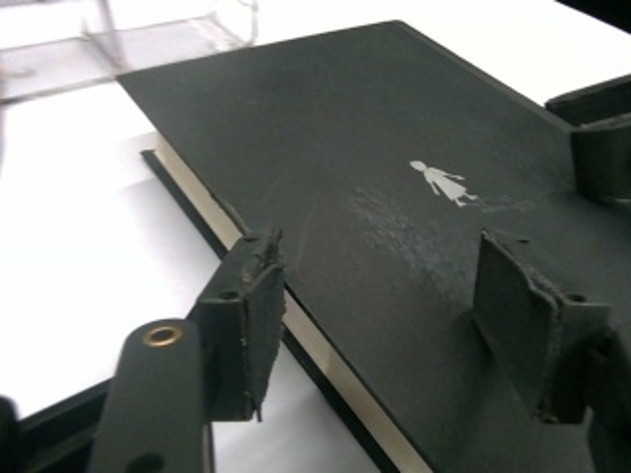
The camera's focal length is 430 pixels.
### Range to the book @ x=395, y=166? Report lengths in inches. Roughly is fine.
8

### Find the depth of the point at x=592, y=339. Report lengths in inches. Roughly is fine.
3

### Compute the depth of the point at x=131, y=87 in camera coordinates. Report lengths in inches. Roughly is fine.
9

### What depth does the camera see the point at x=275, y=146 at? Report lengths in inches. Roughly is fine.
8

